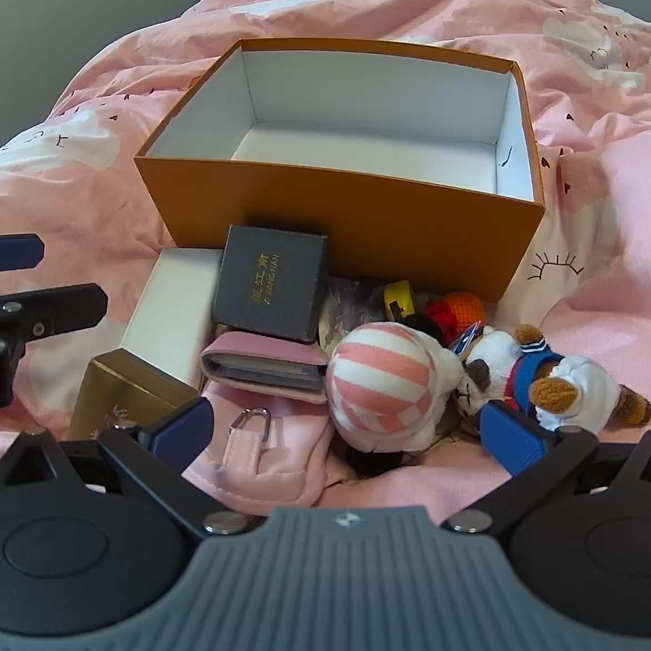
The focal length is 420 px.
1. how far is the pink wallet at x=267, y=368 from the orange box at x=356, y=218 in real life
About 0.12 meters
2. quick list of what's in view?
open box, smaller boxes, pink pouch, plush toys, bedding, gripper
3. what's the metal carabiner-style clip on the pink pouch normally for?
hooking it onto a bag or keys
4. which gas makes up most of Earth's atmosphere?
nitrogen
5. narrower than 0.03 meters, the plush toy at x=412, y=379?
No
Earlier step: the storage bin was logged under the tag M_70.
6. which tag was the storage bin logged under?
The storage bin was logged under M_70.
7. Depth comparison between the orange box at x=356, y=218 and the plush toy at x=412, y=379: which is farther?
The orange box
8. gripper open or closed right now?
The gripper is open.
